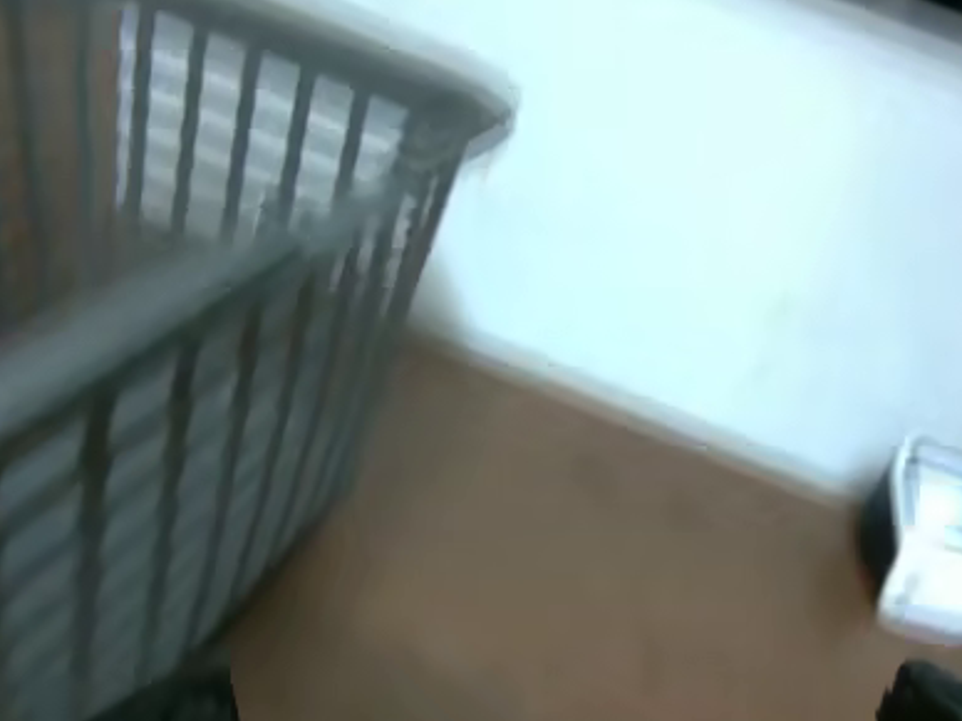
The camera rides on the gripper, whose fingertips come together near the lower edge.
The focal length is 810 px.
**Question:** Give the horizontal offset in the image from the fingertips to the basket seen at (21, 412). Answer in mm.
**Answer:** 103 millimeters left

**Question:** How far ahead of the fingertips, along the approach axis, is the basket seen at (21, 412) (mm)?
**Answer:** 69 millimeters

